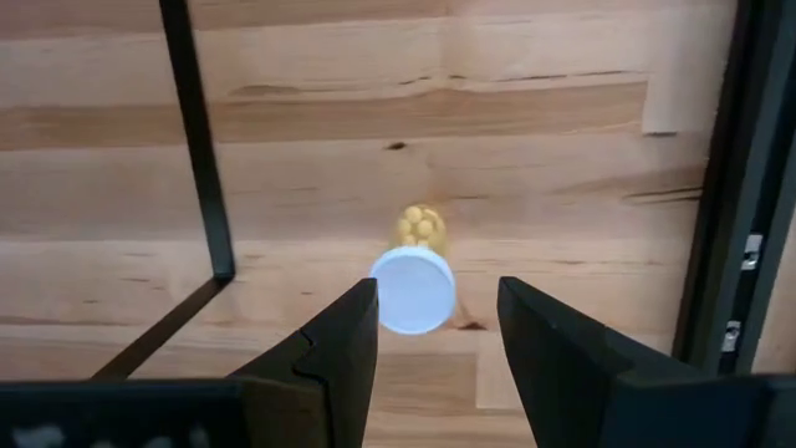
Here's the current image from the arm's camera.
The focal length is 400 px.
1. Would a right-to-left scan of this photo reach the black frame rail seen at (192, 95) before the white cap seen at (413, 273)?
no
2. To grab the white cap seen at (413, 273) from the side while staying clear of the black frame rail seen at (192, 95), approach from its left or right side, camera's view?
right
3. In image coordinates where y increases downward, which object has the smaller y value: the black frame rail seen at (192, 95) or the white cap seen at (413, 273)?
the black frame rail
